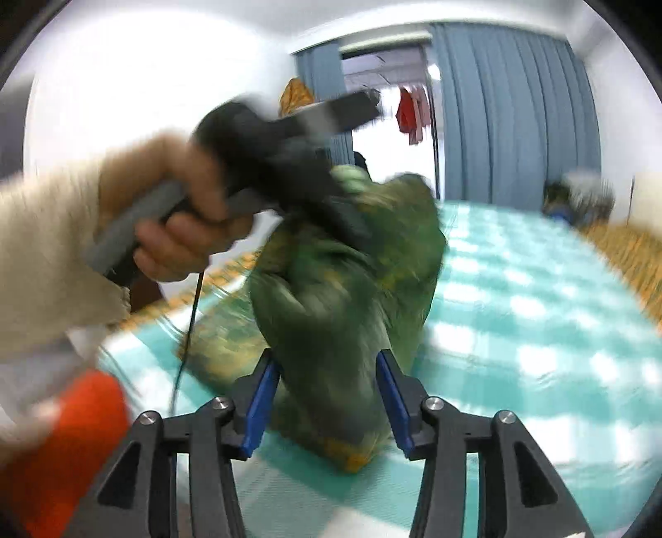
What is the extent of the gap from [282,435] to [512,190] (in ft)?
8.278

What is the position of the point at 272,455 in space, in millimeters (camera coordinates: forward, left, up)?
(217, 56, -176)

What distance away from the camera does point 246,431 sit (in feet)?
0.233

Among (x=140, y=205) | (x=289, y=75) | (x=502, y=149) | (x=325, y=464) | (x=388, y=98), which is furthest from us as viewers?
(x=388, y=98)

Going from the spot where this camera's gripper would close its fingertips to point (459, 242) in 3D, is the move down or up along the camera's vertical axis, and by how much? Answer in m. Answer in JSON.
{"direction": "up", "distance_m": 0.189}

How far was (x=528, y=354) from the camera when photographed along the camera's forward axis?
1.011 ft

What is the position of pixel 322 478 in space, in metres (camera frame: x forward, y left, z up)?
(0.192, 0.005, -0.184)

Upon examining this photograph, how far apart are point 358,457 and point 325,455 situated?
0.047 meters

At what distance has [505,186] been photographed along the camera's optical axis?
178.0 cm

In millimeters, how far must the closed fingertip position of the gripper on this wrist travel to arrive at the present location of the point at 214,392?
244

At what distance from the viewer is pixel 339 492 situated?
178 millimetres

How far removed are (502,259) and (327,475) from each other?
77.3 cm

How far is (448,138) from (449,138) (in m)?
0.017

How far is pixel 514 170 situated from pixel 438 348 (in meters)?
2.310

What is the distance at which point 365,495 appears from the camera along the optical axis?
0.172 metres

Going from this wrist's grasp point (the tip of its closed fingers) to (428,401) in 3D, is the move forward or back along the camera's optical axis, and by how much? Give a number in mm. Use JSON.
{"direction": "back", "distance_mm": 49}

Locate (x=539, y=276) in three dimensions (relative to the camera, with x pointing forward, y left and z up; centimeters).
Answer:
(55.2, -62.4, 2.8)

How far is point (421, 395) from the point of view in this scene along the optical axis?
86 millimetres

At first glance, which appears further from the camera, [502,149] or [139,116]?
[502,149]

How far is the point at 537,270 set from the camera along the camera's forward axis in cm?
58.1

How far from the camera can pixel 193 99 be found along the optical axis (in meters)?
1.479

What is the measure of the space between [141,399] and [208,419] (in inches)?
12.79

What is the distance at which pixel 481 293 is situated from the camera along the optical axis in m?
0.491

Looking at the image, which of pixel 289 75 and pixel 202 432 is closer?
pixel 202 432

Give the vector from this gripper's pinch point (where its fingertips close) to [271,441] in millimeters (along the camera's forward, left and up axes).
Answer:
(105, 61, -132)

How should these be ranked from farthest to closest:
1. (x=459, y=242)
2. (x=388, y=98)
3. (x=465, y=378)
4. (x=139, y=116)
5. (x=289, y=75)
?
(x=388, y=98), (x=289, y=75), (x=139, y=116), (x=459, y=242), (x=465, y=378)
